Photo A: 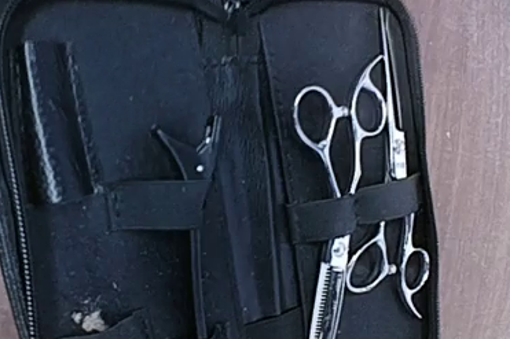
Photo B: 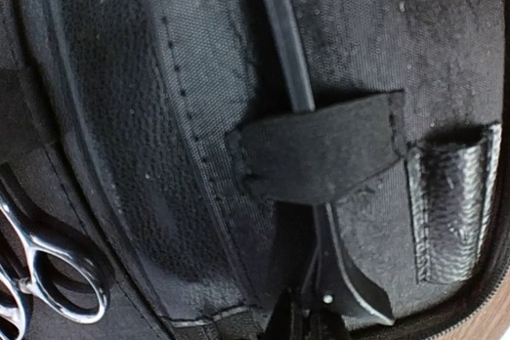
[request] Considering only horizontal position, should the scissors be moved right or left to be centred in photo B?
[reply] right
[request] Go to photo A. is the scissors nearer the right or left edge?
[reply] right
